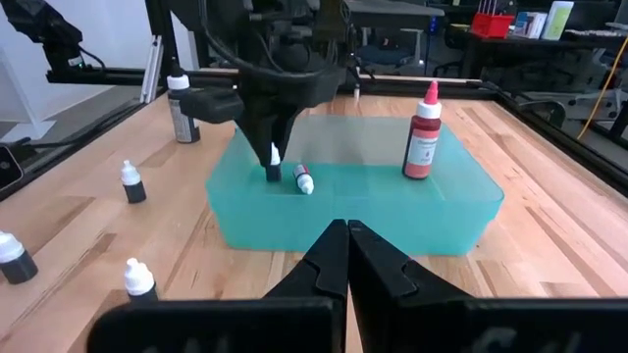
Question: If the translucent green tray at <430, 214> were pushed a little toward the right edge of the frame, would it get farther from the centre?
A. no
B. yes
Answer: B

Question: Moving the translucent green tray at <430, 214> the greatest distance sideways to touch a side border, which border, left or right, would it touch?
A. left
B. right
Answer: A

